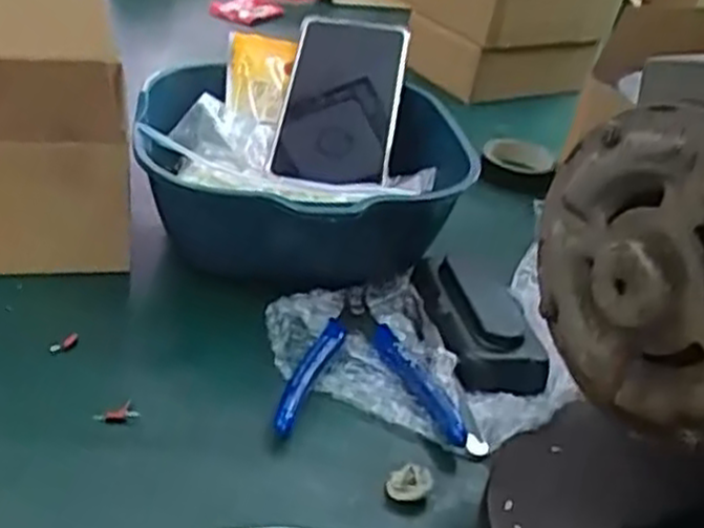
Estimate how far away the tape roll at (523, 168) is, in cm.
63.7
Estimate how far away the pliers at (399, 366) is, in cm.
43.7
